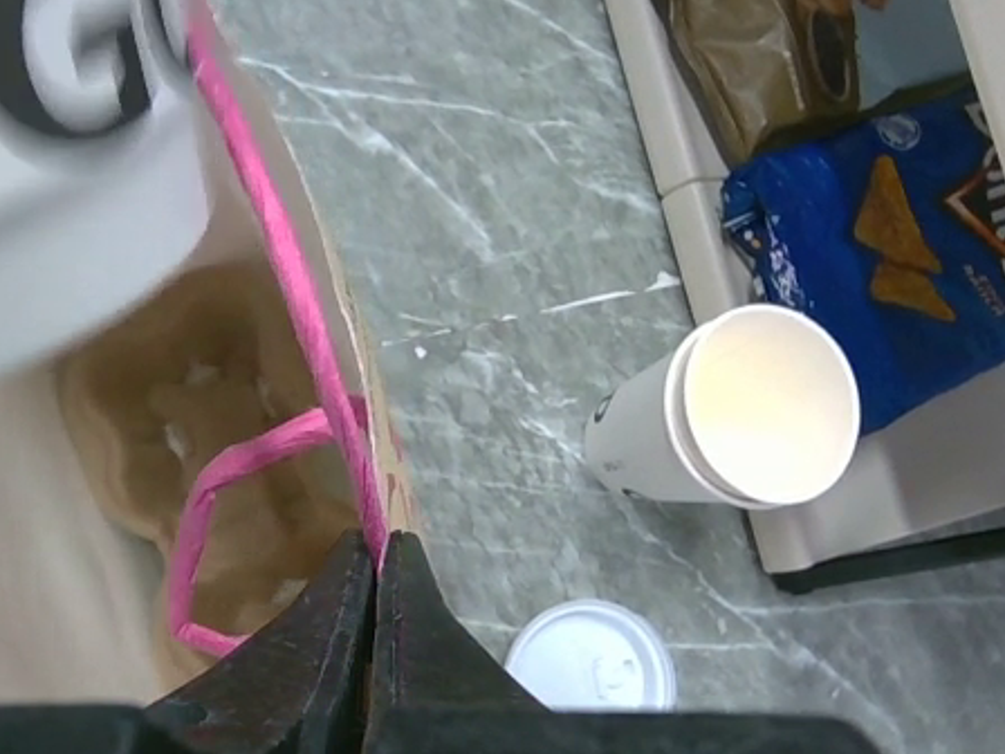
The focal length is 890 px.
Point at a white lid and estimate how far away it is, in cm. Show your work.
Location: (586, 656)
Opposite edges: (510, 655), (669, 655)
Apparent size = 669 − 510 = 159 px
True size ≈ 8.6 cm
Distance from the camera = focal length × true size ÷ apparent size = 890 × 8.6 ÷ 159 = 48.1 cm
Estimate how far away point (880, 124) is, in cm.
51.3
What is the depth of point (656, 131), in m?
0.521
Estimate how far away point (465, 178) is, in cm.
50.1
